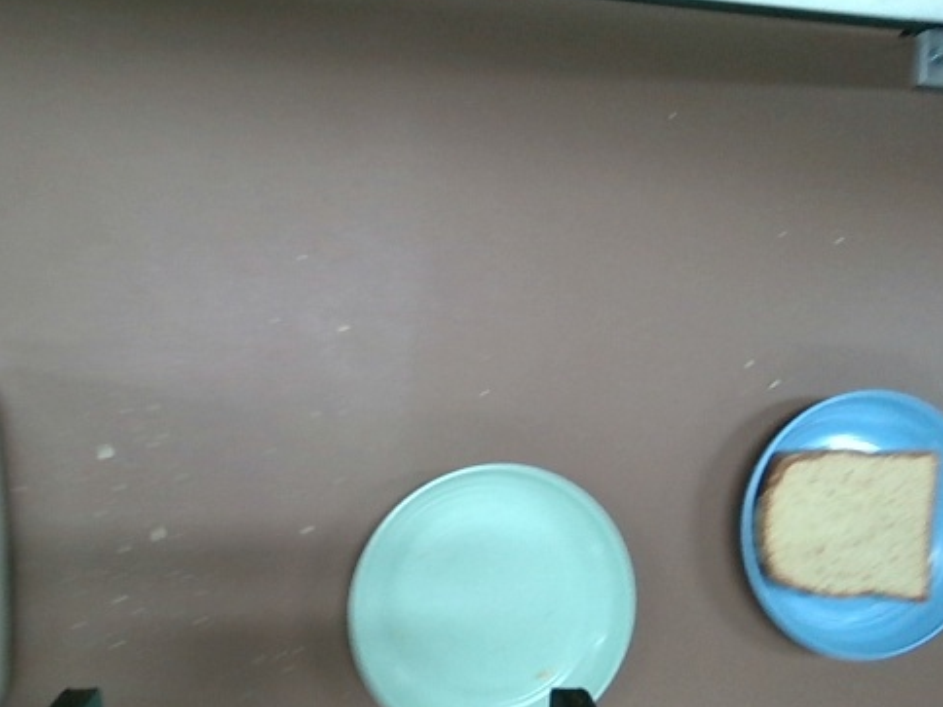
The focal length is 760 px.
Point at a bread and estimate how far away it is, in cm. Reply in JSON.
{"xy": [844, 517], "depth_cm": 54.2}
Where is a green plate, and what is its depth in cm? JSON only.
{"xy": [493, 585], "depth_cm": 53.2}
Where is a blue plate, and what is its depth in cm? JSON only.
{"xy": [873, 421], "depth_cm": 56.0}
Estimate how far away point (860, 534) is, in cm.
54.3
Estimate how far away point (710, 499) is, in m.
0.557
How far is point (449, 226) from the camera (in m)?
0.533
